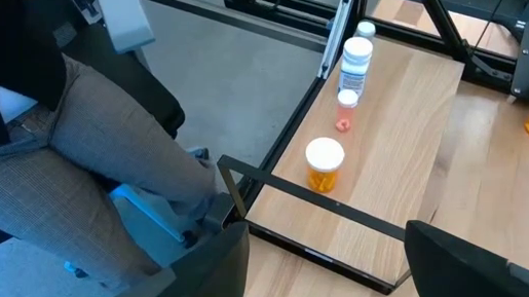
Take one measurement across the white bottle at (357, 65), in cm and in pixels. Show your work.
True size ≈ 3.6 cm
Edges: (342, 62), (367, 67)
Size in the image = √((367 - 342)² + (67 - 62)²) = 25 px
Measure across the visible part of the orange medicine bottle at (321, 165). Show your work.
True size ≈ 3.7 cm
Edges: (308, 165), (340, 165)
Size in the image = 340 - 308 = 32 px
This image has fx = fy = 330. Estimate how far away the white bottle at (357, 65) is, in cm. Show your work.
Distance from the camera = focal length × true size / size in the image = 330 × 3.6 / 25 = 47.5 cm
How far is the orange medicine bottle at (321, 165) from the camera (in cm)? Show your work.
Distance from the camera = focal length × true size / size in the image = 330 × 3.7 / 32 = 38.2 cm
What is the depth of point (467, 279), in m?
0.076
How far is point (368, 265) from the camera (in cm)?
38.8
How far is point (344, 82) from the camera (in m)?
0.485
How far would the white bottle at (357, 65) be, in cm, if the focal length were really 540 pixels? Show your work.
Distance from the camera = focal length × true size / size in the image = 540 × 3.6 / 25 = 77.8 cm
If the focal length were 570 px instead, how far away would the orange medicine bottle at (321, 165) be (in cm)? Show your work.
Distance from the camera = focal length × true size / size in the image = 570 × 3.7 / 32 = 65.9 cm
